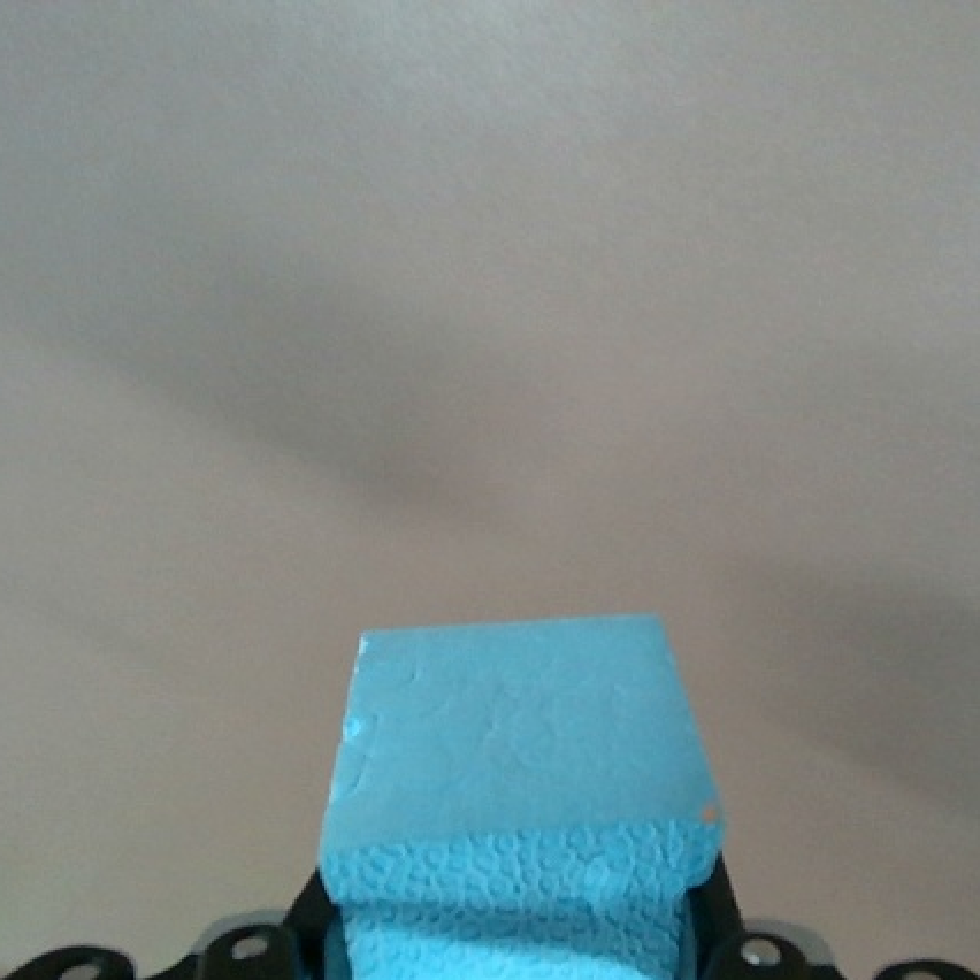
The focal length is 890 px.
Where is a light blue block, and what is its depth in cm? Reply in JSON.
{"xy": [523, 827], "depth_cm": 12.2}
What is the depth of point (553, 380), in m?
0.34
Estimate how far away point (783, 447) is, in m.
0.33
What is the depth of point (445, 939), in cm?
12.7
